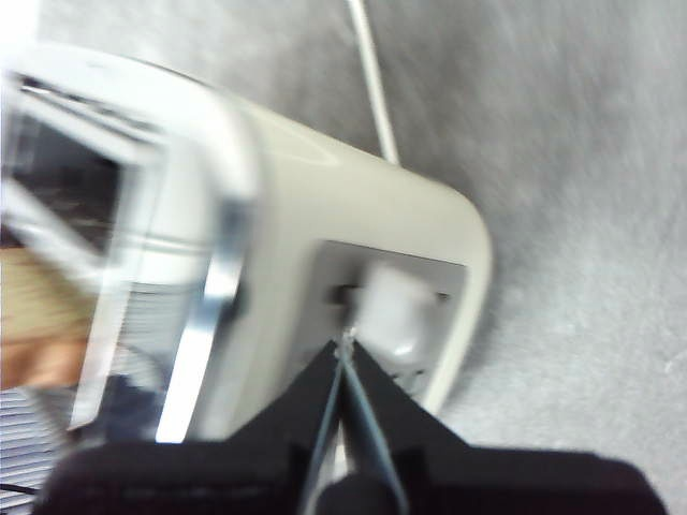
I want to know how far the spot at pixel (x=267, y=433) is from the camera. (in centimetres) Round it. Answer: The depth is 8 centimetres.
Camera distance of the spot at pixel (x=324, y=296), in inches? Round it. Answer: The spot at pixel (x=324, y=296) sits about 6 inches away.
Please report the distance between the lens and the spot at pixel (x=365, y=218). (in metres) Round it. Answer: Roughly 0.17 metres from the viewpoint.
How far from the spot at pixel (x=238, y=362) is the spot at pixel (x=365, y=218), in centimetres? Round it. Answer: My estimate is 6 centimetres.
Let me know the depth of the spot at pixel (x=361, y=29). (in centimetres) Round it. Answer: It's 34 centimetres away.
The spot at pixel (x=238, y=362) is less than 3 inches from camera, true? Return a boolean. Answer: false
